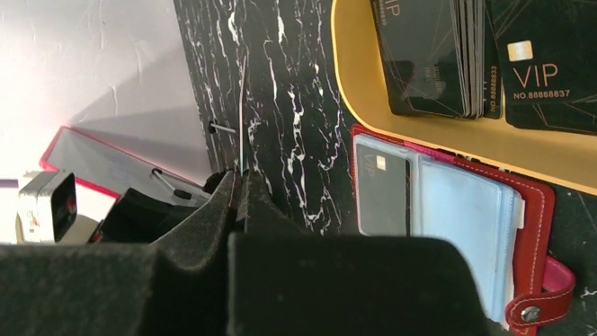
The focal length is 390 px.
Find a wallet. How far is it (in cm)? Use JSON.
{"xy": [514, 271], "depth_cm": 22.3}
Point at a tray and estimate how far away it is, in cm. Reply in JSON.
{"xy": [591, 163], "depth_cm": 15.6}
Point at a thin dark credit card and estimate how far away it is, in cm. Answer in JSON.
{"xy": [570, 21], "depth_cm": 16.5}
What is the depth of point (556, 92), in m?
0.177
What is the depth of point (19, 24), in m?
0.656
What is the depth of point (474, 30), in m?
0.201
